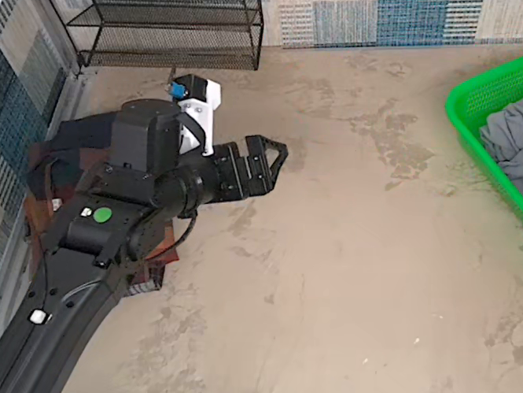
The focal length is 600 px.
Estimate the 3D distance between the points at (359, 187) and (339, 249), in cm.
11.9
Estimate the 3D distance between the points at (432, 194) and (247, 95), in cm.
41.4
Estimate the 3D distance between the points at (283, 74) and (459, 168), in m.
0.40
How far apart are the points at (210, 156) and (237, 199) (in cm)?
5.8
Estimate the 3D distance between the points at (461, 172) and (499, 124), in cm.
11.0
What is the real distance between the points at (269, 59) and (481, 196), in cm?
50.6
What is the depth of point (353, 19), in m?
1.22
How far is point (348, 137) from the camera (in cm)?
110.4
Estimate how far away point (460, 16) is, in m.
1.23
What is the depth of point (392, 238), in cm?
95.9
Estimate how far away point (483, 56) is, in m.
1.23
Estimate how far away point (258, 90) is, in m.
1.17
